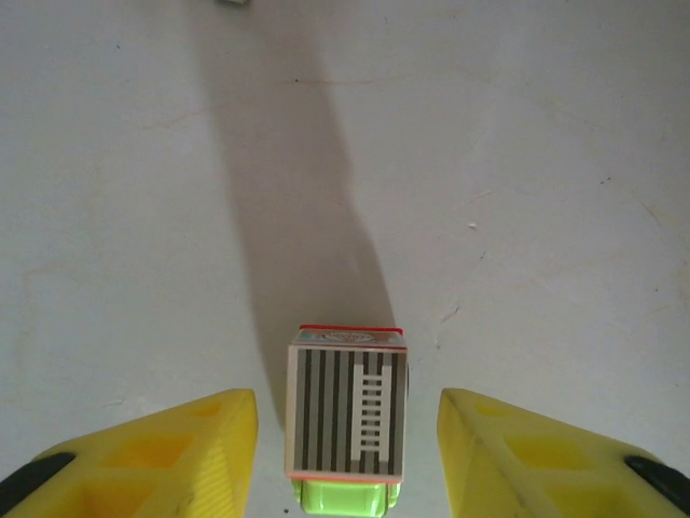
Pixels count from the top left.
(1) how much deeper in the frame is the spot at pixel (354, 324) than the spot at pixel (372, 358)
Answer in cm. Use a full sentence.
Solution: Compared with the spot at pixel (372, 358), the spot at pixel (354, 324) is farther from the lens by 3.7 centimeters.
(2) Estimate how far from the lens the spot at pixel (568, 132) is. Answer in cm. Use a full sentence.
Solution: Along the camera's viewing axis, the spot at pixel (568, 132) is 12.5 centimeters out.
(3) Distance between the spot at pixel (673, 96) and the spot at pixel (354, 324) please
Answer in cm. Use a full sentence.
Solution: The distance separating the spot at pixel (673, 96) and the spot at pixel (354, 324) is roughly 11.6 centimeters.
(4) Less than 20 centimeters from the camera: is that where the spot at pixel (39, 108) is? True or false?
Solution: true
